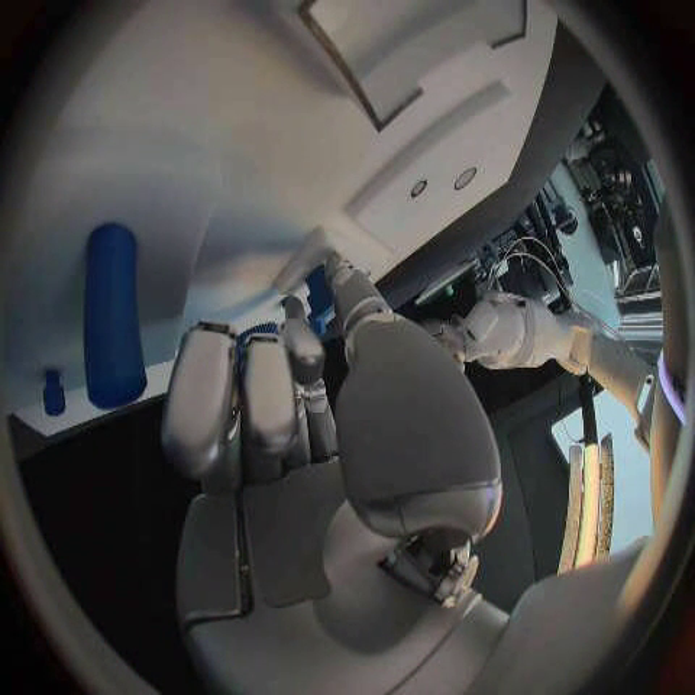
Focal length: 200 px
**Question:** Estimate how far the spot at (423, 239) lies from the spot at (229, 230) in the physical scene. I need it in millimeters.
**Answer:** About 199 millimeters apart.

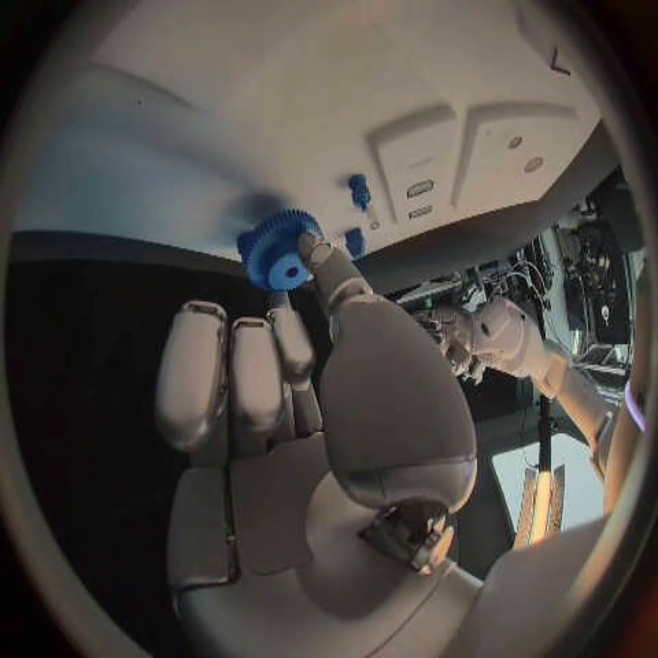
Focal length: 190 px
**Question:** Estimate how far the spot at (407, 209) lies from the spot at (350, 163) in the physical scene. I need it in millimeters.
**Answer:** About 76 millimeters apart.

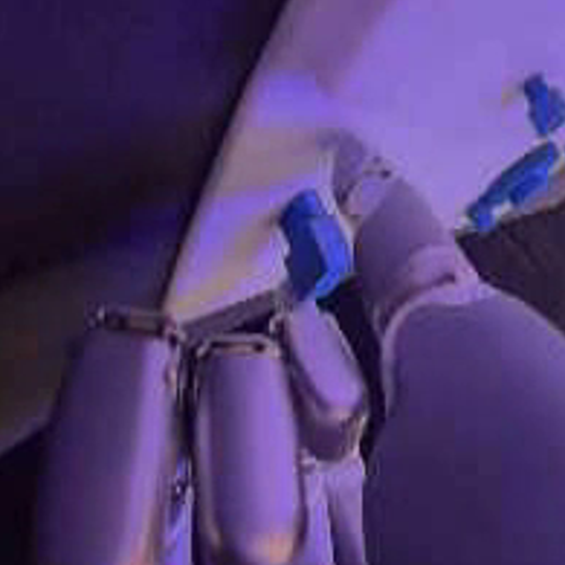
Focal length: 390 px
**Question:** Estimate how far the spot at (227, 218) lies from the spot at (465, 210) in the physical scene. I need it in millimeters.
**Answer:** About 214 millimeters apart.

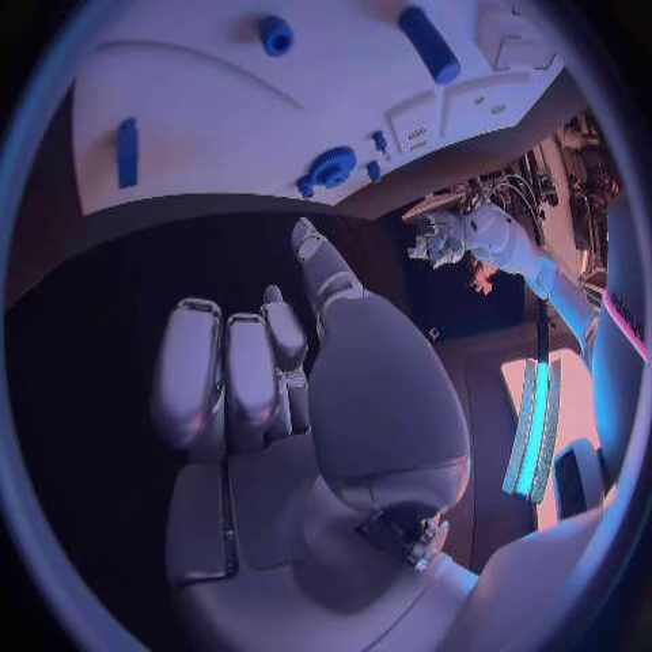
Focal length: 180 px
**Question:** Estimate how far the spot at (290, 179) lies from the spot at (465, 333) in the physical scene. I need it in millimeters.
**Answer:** About 2882 millimeters apart.

